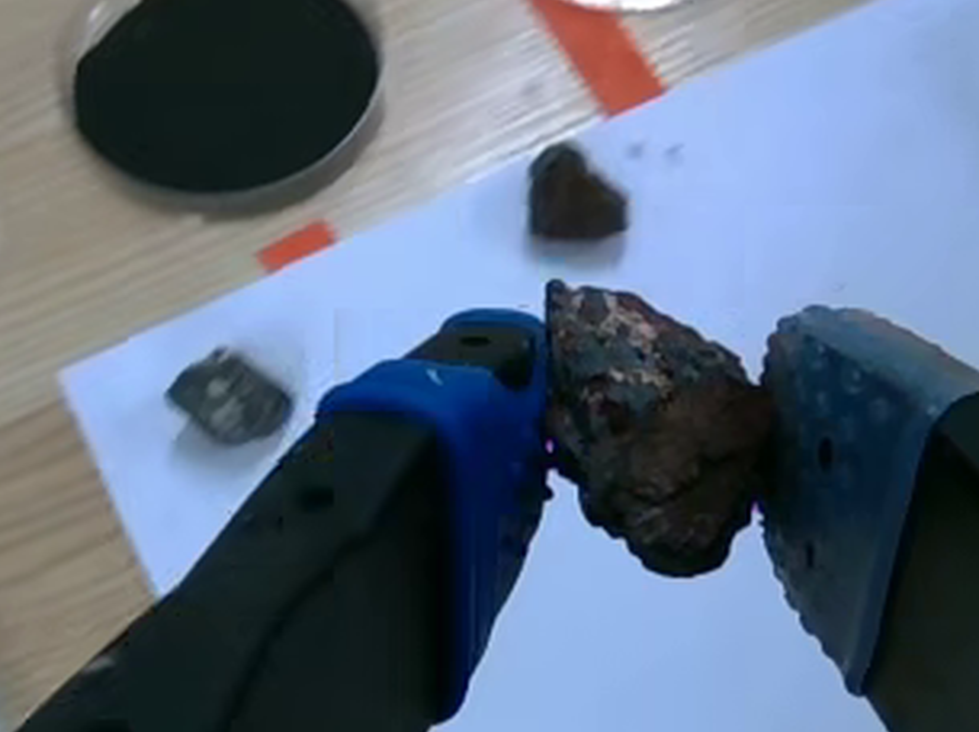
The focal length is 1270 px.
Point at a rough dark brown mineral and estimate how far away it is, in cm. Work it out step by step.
Location: (656, 415)
Opposite edges: (550, 430), (768, 430)
Size in pixels = 768 - 550 = 218 px
Actual size: about 2.4 cm
Depth = focal length * actual size / size in pixels = 1270 * 2.4 / 218 = 14.0 cm
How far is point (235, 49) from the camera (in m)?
0.350
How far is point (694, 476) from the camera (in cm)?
13.3
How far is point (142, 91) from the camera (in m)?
0.343
